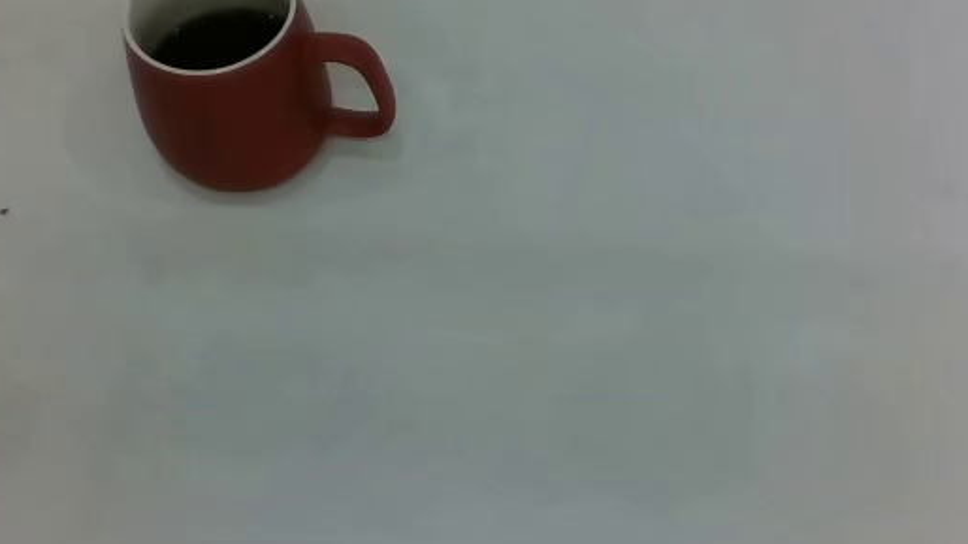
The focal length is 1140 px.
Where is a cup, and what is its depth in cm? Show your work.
Position in the image: (232, 115)
Edges: (140, 114), (314, 29)
Apparent size = √((314 - 140)² + (114 - 29)²) = 194 px
Real size ≈ 9.4 cm
Distance from the camera = focal length × real size / apparent size = 1140 × 9.4 / 194 = 55.2 cm
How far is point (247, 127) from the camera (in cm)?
53.3
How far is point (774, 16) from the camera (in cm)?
63.2
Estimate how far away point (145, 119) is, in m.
0.555
